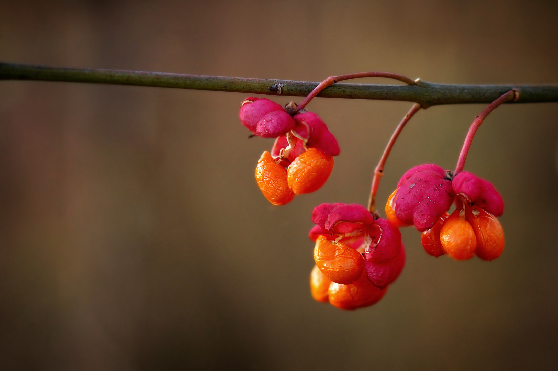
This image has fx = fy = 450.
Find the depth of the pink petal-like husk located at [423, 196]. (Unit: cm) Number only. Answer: 5.4
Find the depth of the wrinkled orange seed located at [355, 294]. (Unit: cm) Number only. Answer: 6.1
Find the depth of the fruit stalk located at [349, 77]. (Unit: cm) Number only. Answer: 5.4
